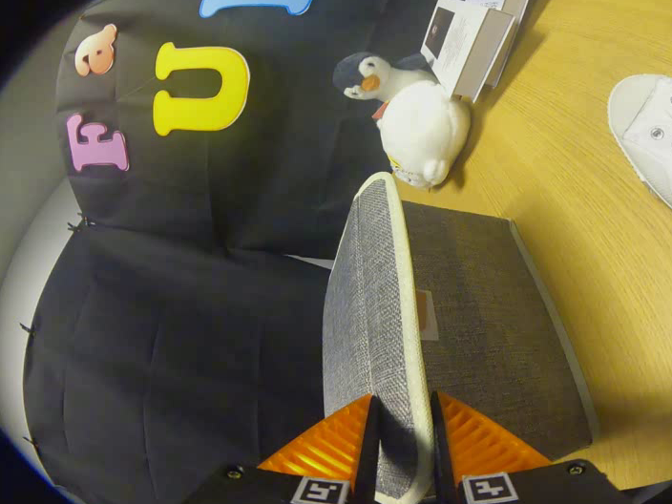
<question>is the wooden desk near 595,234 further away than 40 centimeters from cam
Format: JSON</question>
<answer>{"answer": false}</answer>
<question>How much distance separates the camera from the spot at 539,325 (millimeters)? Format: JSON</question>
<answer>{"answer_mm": 207}</answer>
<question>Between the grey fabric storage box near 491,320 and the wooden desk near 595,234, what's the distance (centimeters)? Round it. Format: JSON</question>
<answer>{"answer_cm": 13}</answer>
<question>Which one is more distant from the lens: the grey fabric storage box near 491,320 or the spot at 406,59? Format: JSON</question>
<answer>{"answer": "spot at 406,59"}</answer>
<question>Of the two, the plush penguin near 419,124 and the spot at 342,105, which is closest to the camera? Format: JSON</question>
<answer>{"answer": "plush penguin near 419,124"}</answer>
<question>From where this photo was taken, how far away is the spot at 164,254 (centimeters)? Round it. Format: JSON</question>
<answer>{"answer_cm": 103}</answer>
